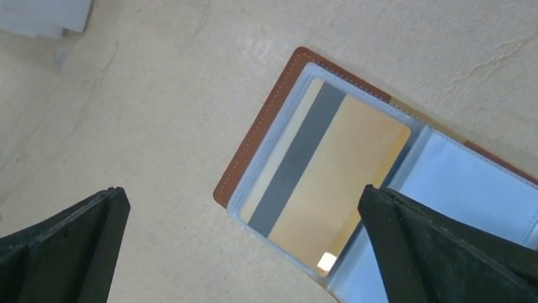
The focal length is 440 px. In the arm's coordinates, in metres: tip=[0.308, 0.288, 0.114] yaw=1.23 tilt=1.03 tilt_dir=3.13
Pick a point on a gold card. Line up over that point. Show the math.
Gold card: pixel (340, 141)
Where the gripper would land: (324, 173)
Offset right in the picture ~ 0.010 m
Offset up in the picture ~ 0.015 m
Picture right, in the arm's axes = (cos(yaw), sin(yaw)) = (cos(1.23), sin(1.23)) = (0.334, 0.942)
Picture up, in the arm's axes = (-sin(yaw), cos(yaw)) = (-0.942, 0.334)
Move = offset right * picture right + offset up * picture up = 0.010 * (0.334, 0.942) + 0.015 * (-0.942, 0.334) = (-0.011, 0.014) m
Target = tip + move = (0.308, 0.288) + (-0.011, 0.014) = (0.297, 0.302) m
Length of the move = sqrt((-0.011)**2 + 0.014**2) = 0.018 m
Already lined up (within 0.02 m)? 0.018 < 0.02, so yes
